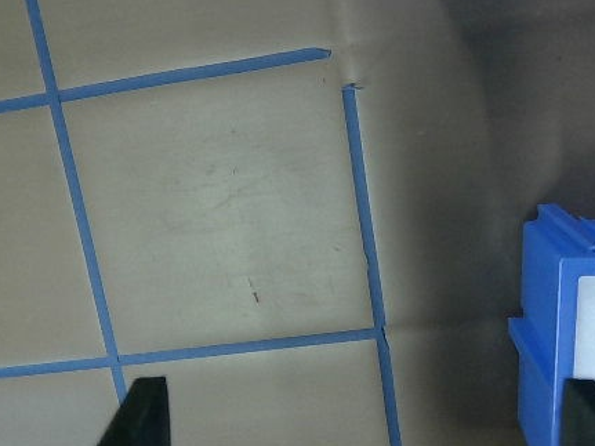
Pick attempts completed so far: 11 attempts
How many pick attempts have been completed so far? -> 11 attempts
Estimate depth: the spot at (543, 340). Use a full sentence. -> Along the camera's viewing axis, the spot at (543, 340) is 45.1 centimeters out.
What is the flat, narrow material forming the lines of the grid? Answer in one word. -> Tape
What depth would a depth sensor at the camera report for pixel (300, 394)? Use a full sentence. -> The camera depth at pixel (300, 394) is 57.7 centimeters.
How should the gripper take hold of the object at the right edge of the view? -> Grip its opposite sides gently
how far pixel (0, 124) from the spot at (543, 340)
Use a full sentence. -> In the real scene, pixel (0, 124) and the spot at (543, 340) are separated by 46.4 centimeters, point to point.
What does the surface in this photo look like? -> It is a flat, pale surface with a few dark scuffs, marked into a grid by blue lines.
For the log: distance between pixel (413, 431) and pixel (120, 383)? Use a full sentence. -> The actual distance between pixel (413, 431) and pixel (120, 383) is close to 26.7 centimeters.
